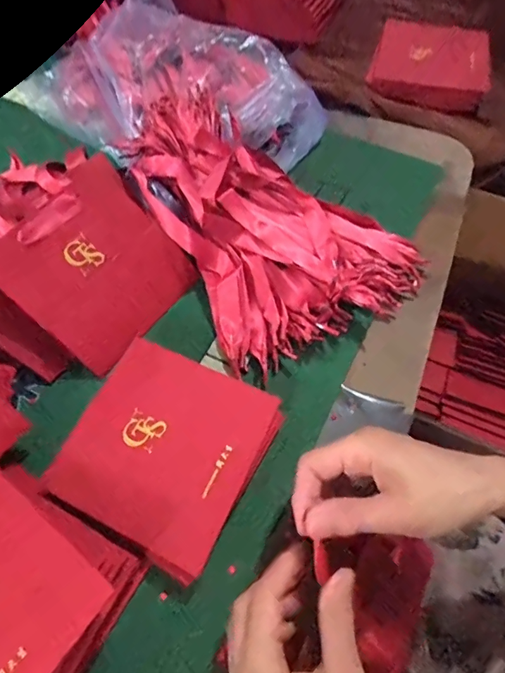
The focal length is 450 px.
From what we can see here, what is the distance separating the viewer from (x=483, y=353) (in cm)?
68.4

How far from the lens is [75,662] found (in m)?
0.284

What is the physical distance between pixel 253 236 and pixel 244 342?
4.16 inches

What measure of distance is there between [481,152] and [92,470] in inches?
23.68

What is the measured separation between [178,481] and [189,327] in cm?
16.3

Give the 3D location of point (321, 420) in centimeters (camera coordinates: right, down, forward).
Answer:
(6.2, 7.6, 40.5)

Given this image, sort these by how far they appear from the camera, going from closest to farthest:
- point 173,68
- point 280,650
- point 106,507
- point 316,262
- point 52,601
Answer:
point 280,650, point 52,601, point 106,507, point 316,262, point 173,68

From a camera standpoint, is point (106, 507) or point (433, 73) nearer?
point (106, 507)

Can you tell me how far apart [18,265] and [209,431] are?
0.697 ft

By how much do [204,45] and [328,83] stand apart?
0.532ft

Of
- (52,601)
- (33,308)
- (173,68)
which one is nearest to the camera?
(52,601)

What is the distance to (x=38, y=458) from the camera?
0.359 m

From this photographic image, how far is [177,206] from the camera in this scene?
44.2cm

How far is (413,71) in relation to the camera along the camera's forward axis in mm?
619

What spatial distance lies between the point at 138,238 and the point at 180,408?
0.557ft

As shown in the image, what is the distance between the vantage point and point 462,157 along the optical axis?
519 millimetres

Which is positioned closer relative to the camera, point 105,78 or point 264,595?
point 264,595

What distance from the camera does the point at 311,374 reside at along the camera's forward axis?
1.356ft

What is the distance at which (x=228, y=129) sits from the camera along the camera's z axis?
0.500 meters

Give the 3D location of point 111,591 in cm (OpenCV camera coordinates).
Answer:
(-9.6, 17.3, 30.7)

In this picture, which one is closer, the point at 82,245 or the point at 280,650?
the point at 280,650

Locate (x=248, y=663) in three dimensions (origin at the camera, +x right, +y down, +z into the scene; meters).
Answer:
(-0.002, 0.178, 0.245)

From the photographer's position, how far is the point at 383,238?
0.445 m
